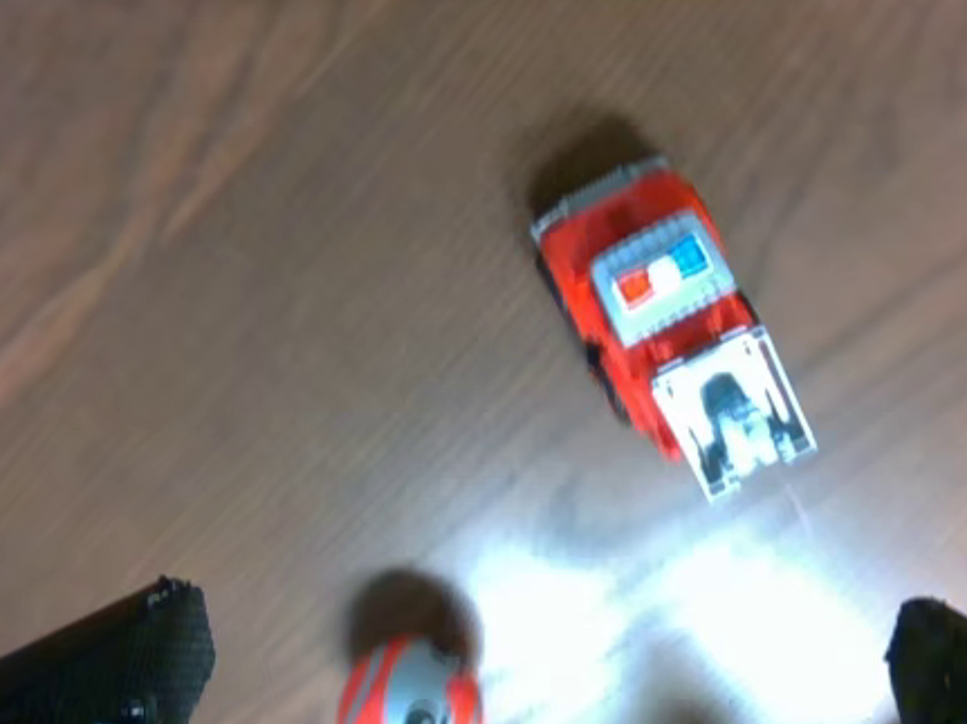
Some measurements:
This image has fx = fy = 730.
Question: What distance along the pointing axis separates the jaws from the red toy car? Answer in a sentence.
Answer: For the fingertips to be even with the red toy car, the arm must advance 13.7 cm.

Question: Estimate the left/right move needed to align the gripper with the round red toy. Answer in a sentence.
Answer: To be in line with the round red toy, the fingertips should slide 5.1 cm left.

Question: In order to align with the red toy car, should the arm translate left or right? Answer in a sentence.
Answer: In this image, the red toy car sits on the gripper's right.

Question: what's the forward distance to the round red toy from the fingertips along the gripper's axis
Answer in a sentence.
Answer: Looking down the gripper's axis, the fingertips are behind the round red toy by 12.1 cm.

